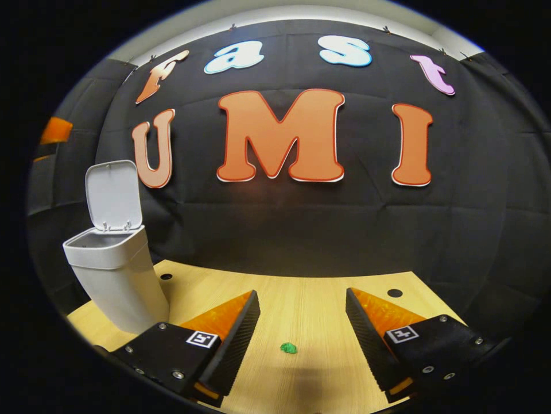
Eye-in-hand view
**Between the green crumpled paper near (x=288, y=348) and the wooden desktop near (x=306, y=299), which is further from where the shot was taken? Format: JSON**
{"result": "wooden desktop"}

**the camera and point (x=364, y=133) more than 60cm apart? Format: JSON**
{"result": false}

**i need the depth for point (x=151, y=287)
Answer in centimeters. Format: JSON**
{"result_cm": 32.4}

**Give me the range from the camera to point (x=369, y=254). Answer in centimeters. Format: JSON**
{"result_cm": 51.1}

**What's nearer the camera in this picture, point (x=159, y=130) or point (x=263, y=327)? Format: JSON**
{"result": "point (x=263, y=327)"}

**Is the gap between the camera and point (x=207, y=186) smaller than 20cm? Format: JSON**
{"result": false}

